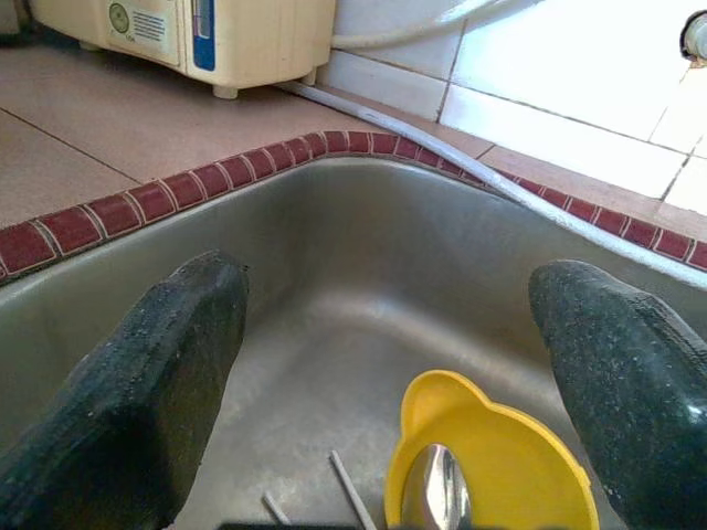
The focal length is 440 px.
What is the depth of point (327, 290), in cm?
36.5
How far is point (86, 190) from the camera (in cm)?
20.4
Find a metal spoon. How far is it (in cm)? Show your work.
Position in the image: (435, 496)
Edges: (404, 486), (466, 486)
Span in pixels = 466 − 404 = 62 px
True span ≈ 3.4 cm
Depth = focal length × true span ÷ span in pixels = 440 × 3.4 ÷ 62 = 24.1 cm
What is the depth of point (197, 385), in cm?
7.0
